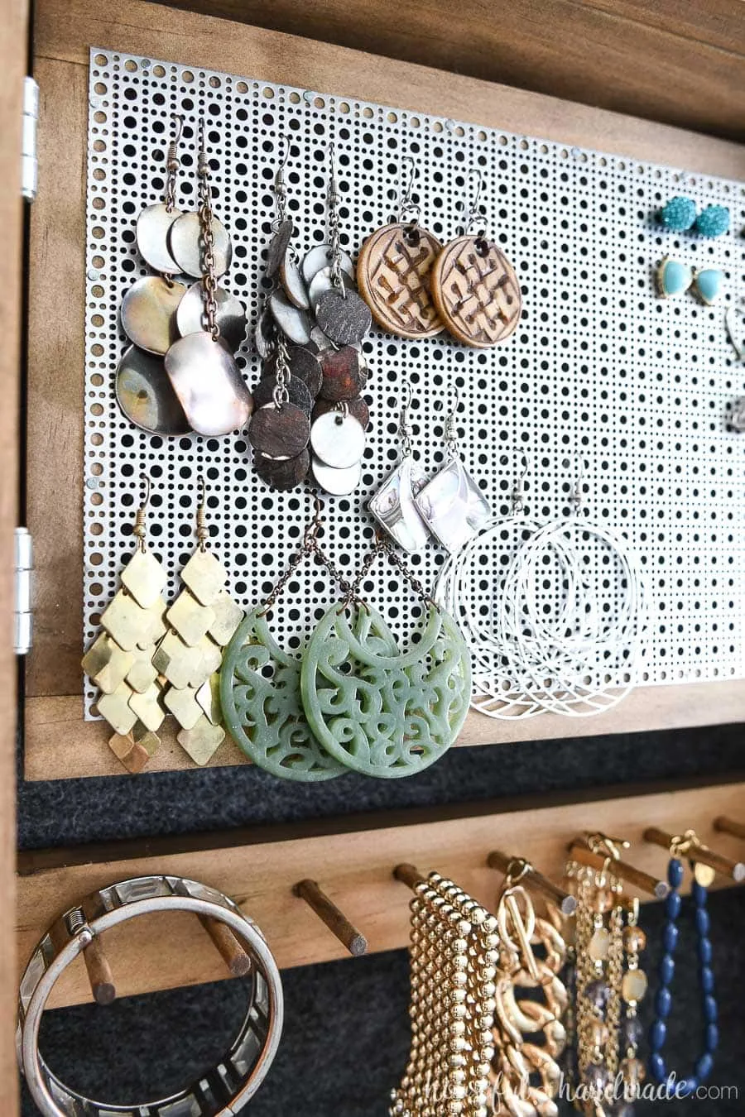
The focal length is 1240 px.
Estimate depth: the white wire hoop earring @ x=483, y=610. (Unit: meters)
0.354 m

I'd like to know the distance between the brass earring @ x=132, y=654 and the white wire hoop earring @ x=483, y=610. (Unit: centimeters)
10.3 cm

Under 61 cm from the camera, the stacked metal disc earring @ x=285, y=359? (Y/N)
Y

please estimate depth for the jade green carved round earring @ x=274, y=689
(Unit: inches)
12.7 in

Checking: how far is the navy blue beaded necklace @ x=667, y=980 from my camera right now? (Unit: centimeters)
39.5 cm

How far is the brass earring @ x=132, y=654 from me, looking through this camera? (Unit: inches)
12.1 in

